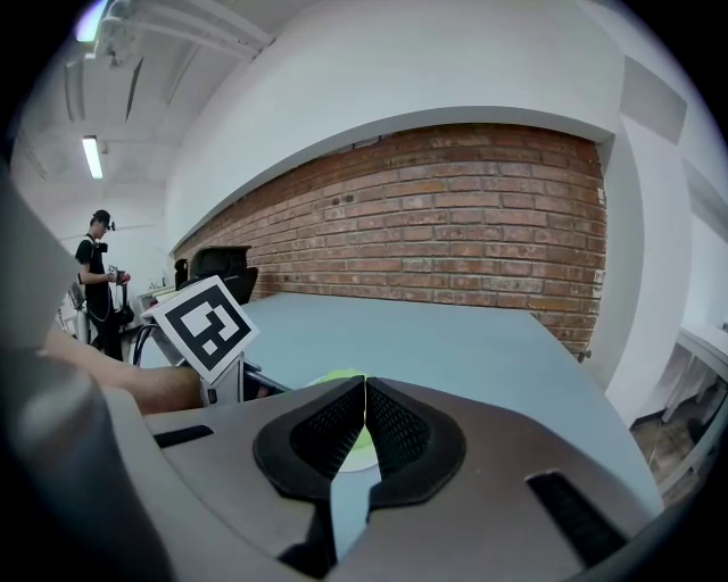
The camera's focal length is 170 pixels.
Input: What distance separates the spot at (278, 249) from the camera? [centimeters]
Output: about 92.6 cm
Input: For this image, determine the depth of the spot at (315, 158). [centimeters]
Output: about 69.2 cm
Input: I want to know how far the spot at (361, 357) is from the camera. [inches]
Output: about 13.4 in
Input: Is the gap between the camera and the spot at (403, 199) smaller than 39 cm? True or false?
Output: false
